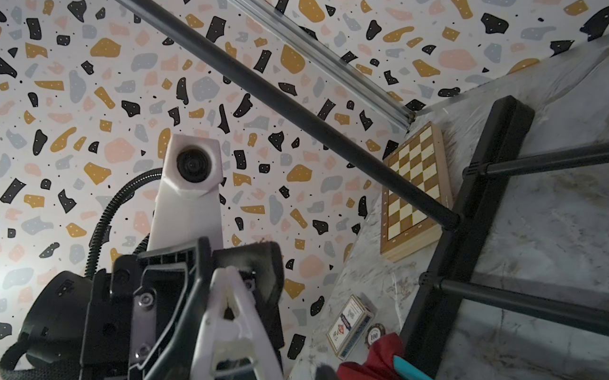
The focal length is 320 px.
**distance camera point (600, 102)**
433mm

**Please tell me whether point (160, 155) or point (505, 103) is farther from the camera.**
point (160, 155)

**What is the depth value of point (137, 25)?**
660mm

**If I'm looking through this camera, how far away is point (375, 304)?**
557mm

